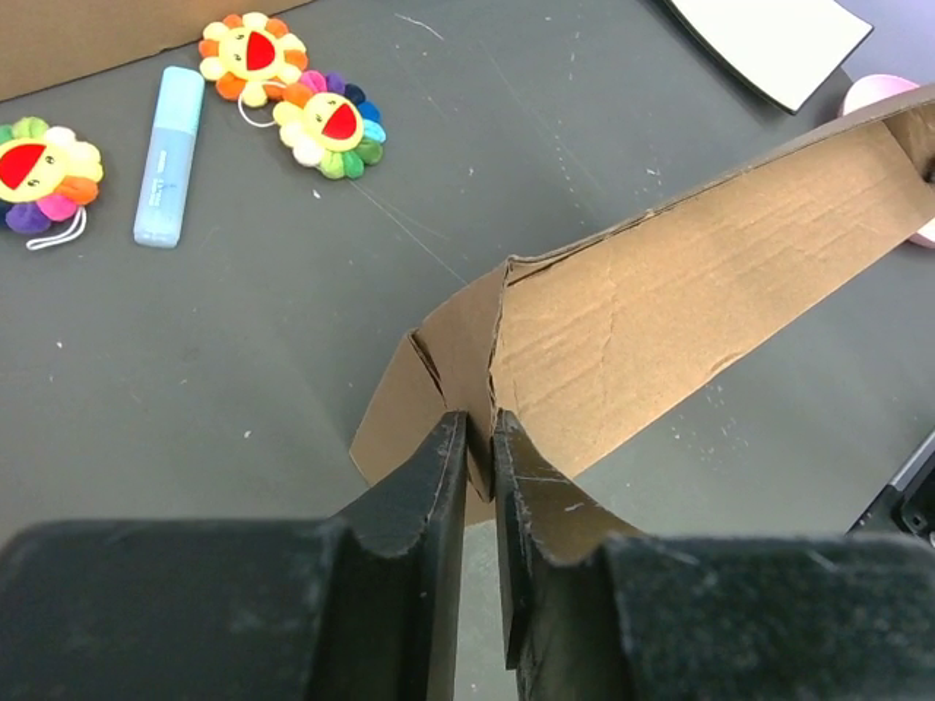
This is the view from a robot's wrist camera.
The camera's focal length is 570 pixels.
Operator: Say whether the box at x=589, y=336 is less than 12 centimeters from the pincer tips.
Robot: Yes.
